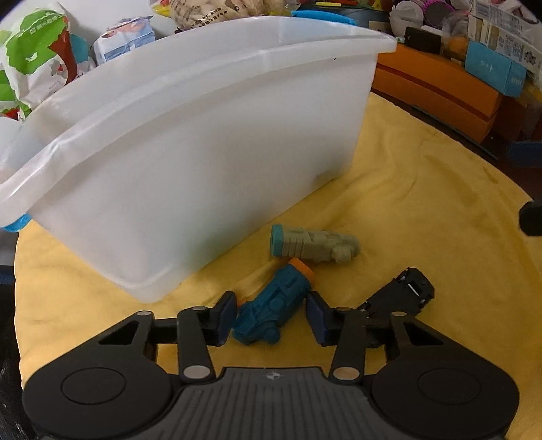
Along the viewing direction, how far away is the yellow cloth at <423, 189>?
A: 213 millimeters
B: 113 millimeters
C: 402 millimeters
A
Which is nearer in depth, the black toy car at <406, 290> or the white plastic container at <203, 135>?
A: the white plastic container
B: the black toy car
A
In this picture, how far from the camera is the spot at pixel <318, 52>?
A: 54 millimeters
B: 102 millimeters
B
